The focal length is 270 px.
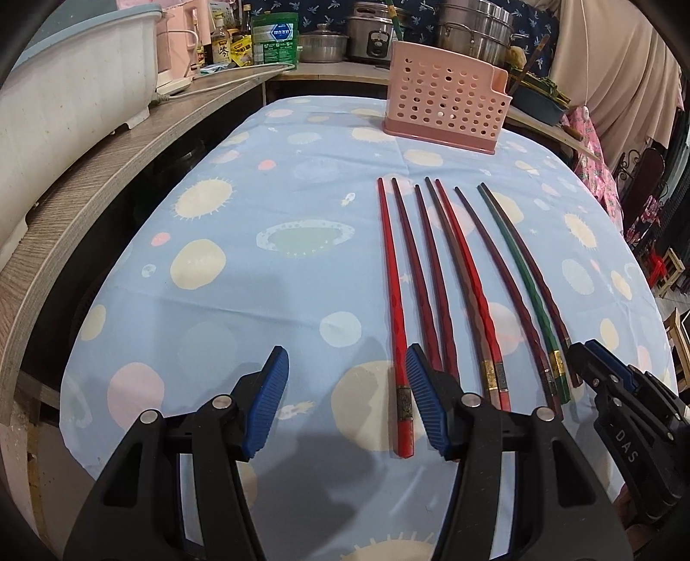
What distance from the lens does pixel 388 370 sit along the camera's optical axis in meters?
0.142

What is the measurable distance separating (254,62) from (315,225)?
25.54 inches

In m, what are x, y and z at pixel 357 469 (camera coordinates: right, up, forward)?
(0.006, -0.094, 0.107)

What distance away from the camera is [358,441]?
117 mm

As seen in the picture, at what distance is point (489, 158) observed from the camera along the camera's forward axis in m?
0.327

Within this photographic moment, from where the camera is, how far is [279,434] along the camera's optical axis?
0.116 metres

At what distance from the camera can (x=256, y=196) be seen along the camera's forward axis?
0.230m

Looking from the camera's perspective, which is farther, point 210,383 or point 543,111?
point 543,111

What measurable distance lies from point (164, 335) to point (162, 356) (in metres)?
0.015

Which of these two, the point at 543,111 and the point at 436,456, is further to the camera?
the point at 543,111

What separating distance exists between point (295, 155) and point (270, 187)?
0.234ft

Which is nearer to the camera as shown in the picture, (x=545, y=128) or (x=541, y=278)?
(x=541, y=278)

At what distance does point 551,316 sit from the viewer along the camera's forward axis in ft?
0.544

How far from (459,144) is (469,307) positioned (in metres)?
0.292

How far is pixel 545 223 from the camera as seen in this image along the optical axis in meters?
0.241

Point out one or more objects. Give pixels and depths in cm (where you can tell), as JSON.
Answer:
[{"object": "white tub", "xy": [64, 86]}, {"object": "pink perforated utensil basket", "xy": [444, 108], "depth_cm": 29.6}, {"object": "blue spotted tablecloth", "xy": [258, 268], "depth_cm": 18.0}, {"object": "bright red chopstick", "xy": [390, 268], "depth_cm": 18.4}, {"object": "wooden shelf", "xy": [86, 190]}]

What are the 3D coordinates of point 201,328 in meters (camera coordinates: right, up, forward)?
(-0.092, -0.031, 0.149)

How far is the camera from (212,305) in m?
0.159
